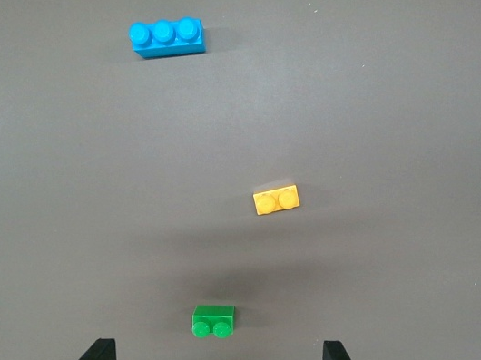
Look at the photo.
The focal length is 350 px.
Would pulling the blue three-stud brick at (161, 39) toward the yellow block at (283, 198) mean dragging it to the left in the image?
No.

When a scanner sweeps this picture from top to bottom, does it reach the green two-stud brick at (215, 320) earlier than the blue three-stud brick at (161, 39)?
No.

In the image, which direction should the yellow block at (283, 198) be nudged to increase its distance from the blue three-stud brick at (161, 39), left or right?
Right.

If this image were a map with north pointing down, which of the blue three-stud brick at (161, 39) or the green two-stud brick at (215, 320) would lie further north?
The green two-stud brick.

